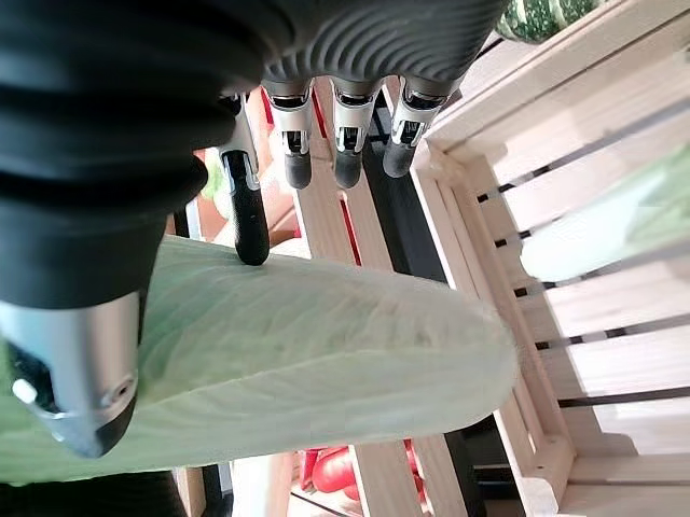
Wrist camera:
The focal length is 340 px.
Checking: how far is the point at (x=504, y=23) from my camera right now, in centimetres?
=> Approximately 41.9 centimetres
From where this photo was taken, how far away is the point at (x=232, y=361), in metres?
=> Approximately 0.094 metres
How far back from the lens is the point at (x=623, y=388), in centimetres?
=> Approximately 42.3 centimetres
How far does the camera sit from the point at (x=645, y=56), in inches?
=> Approximately 15.0 inches
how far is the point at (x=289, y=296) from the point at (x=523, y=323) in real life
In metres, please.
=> Approximately 0.492 metres
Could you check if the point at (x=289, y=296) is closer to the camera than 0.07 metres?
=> No
